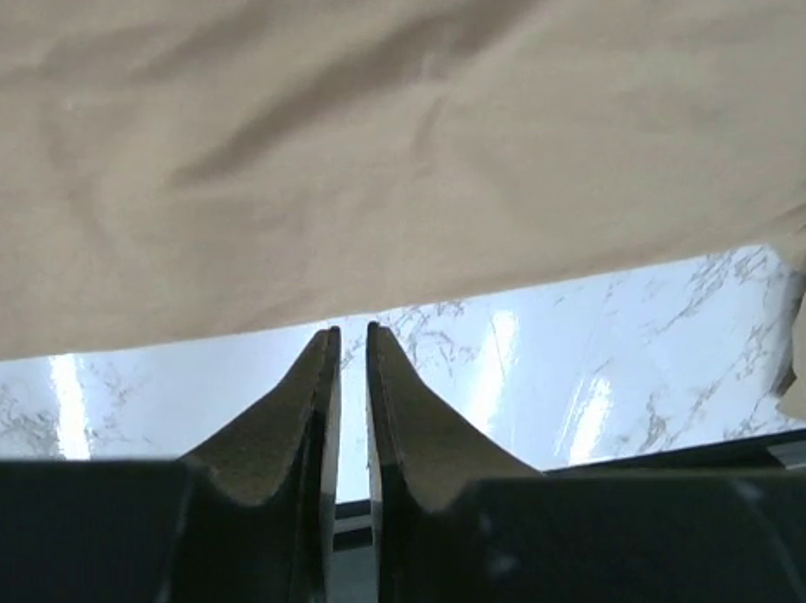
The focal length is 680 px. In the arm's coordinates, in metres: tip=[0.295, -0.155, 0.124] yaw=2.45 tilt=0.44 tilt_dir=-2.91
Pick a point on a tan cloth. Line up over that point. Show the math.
Tan cloth: pixel (134, 90)
Going straight down, the gripper lands at: (266, 155)
Offset right in the image ~ -0.041 m
Offset up in the image ~ 0.027 m
Image right, in the arm's axes = (cos(yaw), sin(yaw)) = (cos(2.45), sin(2.45)) = (-0.770, 0.638)
Image up, in the arm's axes = (-sin(yaw), cos(yaw)) = (-0.638, -0.770)
Move = offset right * image right + offset up * image up = -0.041 * (-0.770, 0.638) + 0.027 * (-0.638, -0.770) = (0.014, -0.047) m
Target = tip + move = (0.295, -0.155) + (0.014, -0.047) = (0.309, -0.202) m
Length of the move = sqrt(0.014**2 + (-0.047)**2) = 0.049 m
Lined up to begin with (within 0.02 m)? 0.049 >= 0.02, so no
